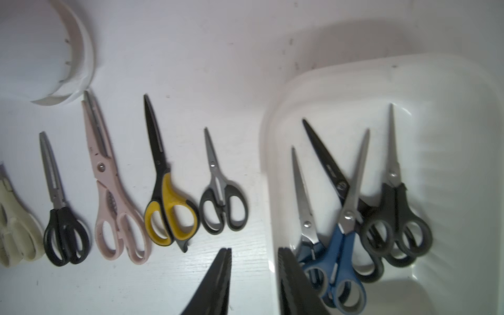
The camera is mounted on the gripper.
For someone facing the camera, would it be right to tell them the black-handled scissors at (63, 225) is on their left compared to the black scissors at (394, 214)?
no
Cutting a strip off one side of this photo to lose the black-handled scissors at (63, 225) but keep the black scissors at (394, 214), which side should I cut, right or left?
left
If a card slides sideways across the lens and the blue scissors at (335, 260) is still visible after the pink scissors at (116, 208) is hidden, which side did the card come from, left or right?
left
